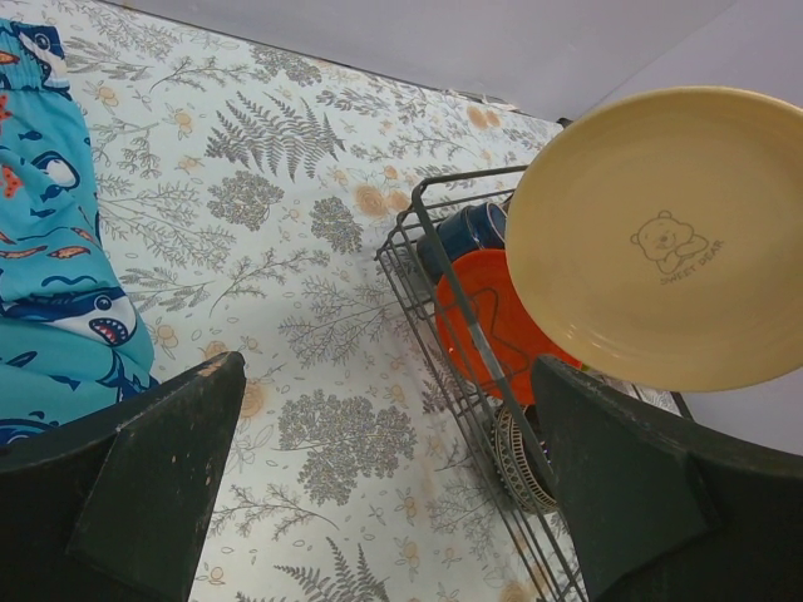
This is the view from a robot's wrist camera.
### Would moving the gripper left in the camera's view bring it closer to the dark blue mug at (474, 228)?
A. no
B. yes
A

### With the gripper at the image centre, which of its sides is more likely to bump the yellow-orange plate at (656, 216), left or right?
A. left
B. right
B

